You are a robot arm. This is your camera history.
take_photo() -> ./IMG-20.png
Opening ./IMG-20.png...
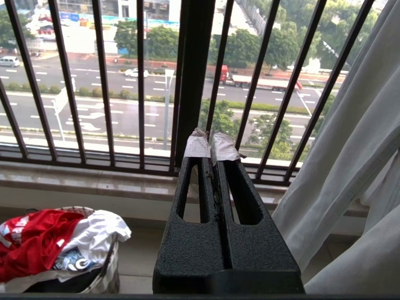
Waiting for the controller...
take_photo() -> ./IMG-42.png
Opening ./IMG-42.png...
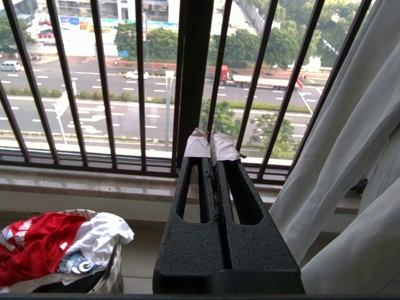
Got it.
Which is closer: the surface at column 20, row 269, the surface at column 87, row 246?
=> surface at column 20, row 269
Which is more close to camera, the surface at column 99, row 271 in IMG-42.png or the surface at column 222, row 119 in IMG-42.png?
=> surface at column 99, row 271 in IMG-42.png
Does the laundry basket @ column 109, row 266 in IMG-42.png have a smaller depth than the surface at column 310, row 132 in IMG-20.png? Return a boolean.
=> True
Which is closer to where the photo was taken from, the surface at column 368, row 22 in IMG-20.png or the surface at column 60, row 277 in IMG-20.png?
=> surface at column 60, row 277 in IMG-20.png
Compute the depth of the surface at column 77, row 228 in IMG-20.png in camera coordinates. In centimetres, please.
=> 84.2
